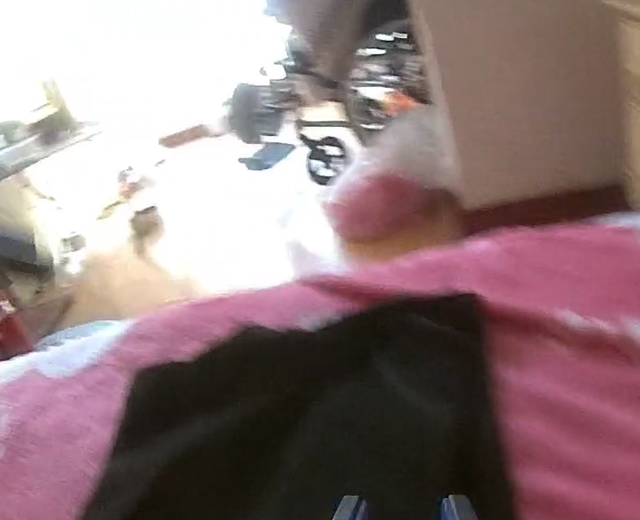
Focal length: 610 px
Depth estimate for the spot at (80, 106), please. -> 191.2 centimetres
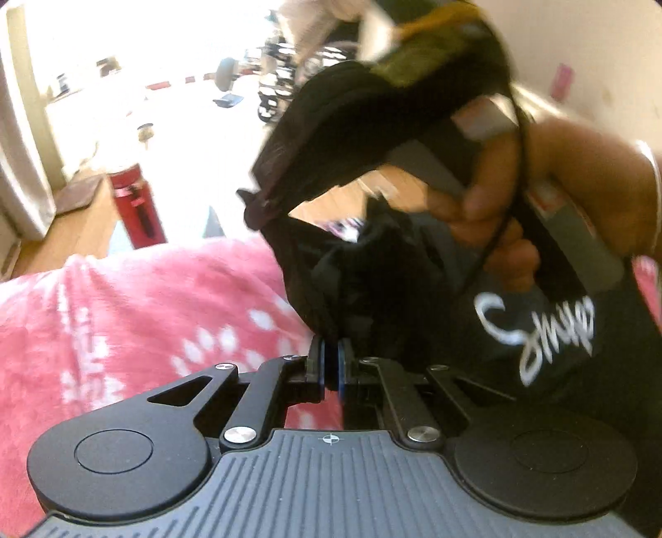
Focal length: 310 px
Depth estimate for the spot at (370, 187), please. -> 115.5 centimetres
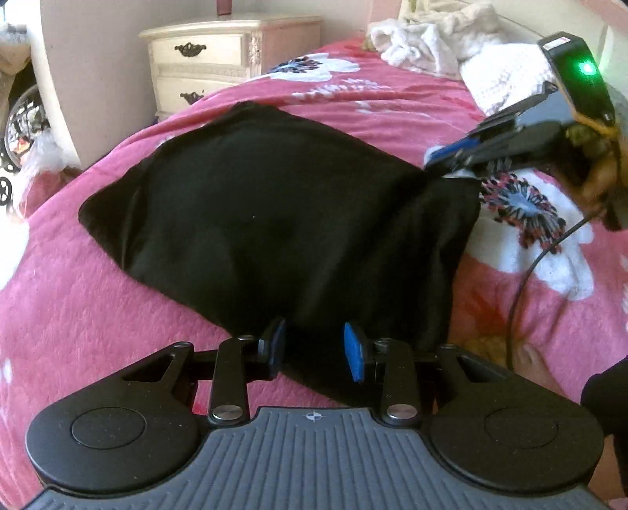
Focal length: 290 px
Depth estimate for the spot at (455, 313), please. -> 19.2 centimetres
